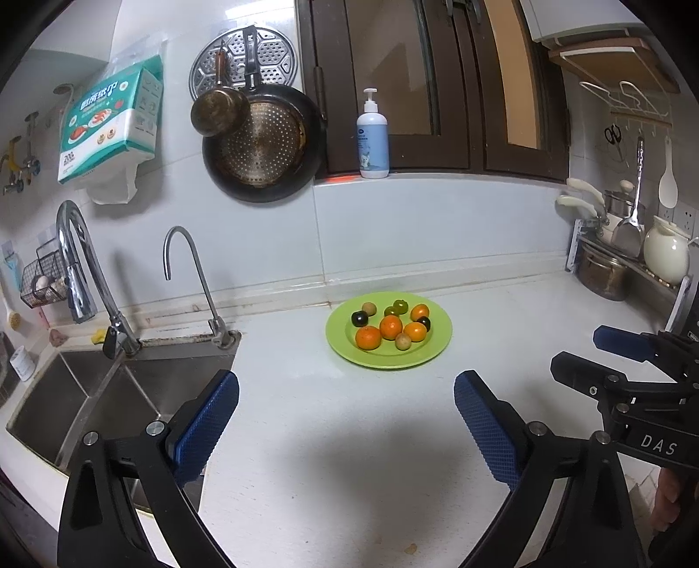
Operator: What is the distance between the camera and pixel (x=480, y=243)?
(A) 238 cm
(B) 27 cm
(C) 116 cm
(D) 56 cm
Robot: (D) 56 cm
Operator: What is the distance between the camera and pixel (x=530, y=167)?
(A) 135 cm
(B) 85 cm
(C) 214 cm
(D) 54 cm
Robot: (D) 54 cm
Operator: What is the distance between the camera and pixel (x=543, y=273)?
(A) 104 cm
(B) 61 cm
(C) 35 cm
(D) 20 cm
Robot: (B) 61 cm
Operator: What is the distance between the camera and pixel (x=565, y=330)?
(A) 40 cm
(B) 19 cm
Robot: (A) 40 cm
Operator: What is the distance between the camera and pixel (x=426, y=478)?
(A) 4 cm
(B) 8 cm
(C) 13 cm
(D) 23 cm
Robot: (D) 23 cm
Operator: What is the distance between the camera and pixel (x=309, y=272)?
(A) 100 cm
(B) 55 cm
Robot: (B) 55 cm
